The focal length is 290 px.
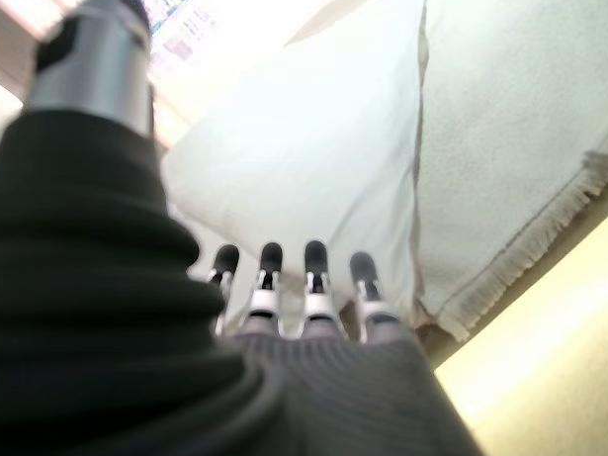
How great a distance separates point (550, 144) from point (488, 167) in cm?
7.8

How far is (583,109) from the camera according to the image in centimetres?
43.6

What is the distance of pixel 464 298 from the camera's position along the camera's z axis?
0.455m

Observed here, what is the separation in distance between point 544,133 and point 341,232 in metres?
0.318

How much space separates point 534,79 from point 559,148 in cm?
12.1

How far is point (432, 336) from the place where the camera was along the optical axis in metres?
0.507

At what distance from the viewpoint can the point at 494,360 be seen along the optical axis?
54.1 cm

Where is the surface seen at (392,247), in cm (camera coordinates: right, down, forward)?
(12.9, 2.9, 44.7)

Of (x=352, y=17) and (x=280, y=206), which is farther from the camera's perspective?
(x=352, y=17)

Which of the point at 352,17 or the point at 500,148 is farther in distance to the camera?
the point at 352,17

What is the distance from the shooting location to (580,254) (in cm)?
50.9

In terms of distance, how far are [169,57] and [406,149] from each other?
2.780 m

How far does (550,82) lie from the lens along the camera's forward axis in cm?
46.5

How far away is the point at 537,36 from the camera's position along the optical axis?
0.487 metres

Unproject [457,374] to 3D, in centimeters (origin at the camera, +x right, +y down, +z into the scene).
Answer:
(26.4, 25.4, 53.6)

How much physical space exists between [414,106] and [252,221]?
0.348m

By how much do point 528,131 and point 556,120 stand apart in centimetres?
3.5

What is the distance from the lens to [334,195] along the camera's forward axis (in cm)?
49.9

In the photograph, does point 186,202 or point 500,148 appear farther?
point 186,202

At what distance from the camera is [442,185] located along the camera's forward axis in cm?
48.1

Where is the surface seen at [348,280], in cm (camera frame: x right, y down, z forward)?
(6.7, 8.1, 46.2)
